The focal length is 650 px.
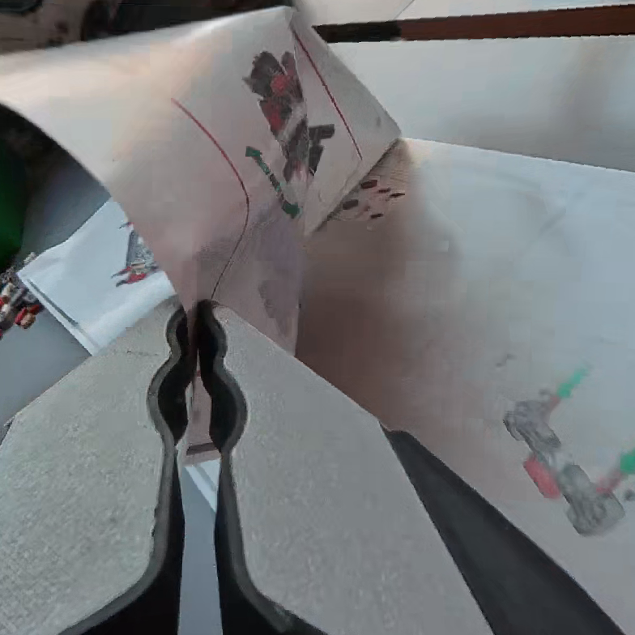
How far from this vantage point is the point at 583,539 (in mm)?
181

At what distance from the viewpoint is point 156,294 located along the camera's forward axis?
0.360 metres

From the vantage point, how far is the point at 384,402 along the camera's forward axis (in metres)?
0.244

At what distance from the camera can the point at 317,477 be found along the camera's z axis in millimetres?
88

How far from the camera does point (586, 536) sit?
18.2 cm

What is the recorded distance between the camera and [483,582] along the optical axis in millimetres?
76
